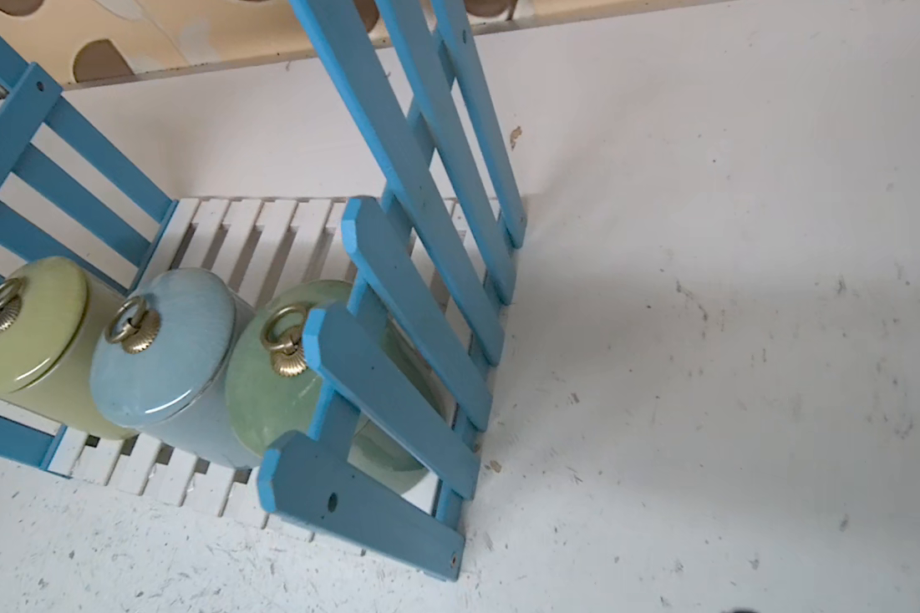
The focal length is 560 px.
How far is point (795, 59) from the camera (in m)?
0.356
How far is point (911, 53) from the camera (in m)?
0.332
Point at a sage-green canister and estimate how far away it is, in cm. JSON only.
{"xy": [42, 319], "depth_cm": 29.7}
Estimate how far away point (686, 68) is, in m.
0.379
